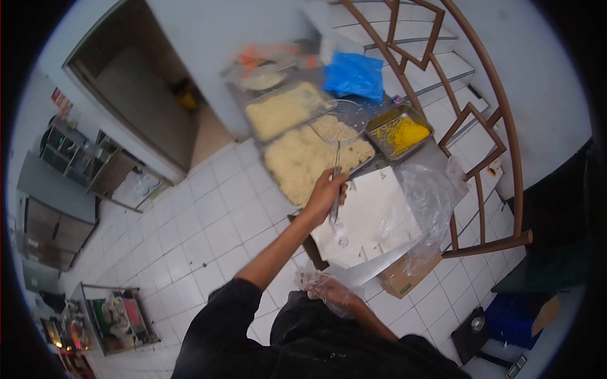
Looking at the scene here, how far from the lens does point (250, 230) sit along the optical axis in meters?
1.571

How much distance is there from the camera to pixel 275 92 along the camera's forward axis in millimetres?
910

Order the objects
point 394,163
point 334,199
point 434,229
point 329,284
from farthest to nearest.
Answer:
point 394,163, point 434,229, point 329,284, point 334,199

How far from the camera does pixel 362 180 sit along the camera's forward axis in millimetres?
681

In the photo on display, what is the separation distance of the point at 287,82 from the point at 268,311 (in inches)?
63.91

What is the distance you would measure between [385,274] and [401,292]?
0.168 metres

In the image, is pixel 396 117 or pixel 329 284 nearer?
pixel 329 284

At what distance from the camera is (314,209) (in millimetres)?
362

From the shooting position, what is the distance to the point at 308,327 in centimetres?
41.7

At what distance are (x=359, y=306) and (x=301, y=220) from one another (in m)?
0.240

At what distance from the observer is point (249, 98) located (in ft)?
2.966

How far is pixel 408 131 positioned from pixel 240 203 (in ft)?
4.675

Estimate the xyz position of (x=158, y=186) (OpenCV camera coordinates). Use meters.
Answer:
(-1.554, -0.075, 1.646)

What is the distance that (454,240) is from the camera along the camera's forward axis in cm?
97.5

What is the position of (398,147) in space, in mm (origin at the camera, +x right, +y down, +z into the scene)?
(411, -198, 749)

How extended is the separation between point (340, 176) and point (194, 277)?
164.5 cm

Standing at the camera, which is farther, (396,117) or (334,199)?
(396,117)

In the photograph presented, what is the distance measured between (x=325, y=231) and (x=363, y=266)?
181 mm

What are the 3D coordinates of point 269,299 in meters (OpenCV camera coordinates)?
(-0.271, 0.857, 1.383)

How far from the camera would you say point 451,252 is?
3.319 feet

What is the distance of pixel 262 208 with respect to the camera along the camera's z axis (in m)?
1.644

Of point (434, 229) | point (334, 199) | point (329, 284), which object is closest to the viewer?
point (334, 199)
